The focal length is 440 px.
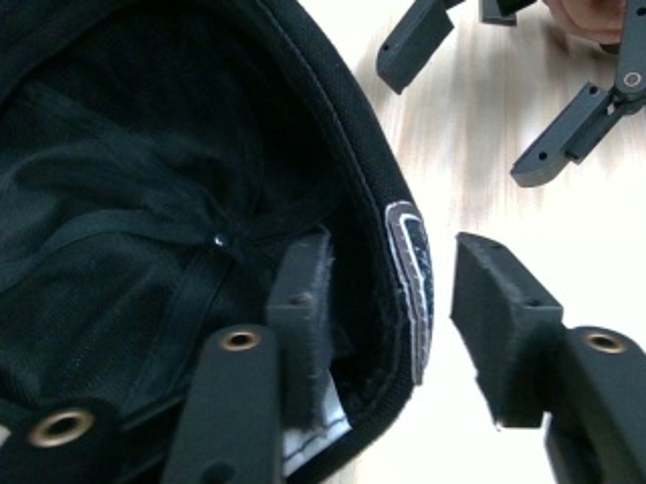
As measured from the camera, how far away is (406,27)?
188mm

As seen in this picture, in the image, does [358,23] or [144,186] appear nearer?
[144,186]

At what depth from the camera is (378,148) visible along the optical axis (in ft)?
0.335

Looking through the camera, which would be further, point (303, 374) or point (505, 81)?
point (505, 81)

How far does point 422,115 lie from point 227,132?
0.104 m

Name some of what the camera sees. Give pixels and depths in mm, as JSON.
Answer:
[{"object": "cap", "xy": [128, 202], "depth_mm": 198}]

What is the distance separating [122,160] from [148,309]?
6.9cm

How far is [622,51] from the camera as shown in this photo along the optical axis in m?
0.141

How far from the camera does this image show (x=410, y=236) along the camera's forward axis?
0.338ft

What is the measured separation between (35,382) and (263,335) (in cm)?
14.3

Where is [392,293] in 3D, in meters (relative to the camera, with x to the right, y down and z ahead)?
(0.017, 0.012, 0.103)

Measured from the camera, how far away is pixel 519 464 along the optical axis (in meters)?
0.159

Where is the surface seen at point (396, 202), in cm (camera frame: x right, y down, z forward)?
(1.8, -0.9, 10.3)

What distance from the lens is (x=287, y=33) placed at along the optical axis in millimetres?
99

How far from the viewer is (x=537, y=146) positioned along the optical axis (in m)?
0.151

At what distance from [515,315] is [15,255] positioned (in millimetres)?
196

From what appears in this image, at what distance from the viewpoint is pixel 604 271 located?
191 millimetres

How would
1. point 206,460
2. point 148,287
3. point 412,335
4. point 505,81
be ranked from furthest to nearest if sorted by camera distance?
point 505,81, point 148,287, point 412,335, point 206,460
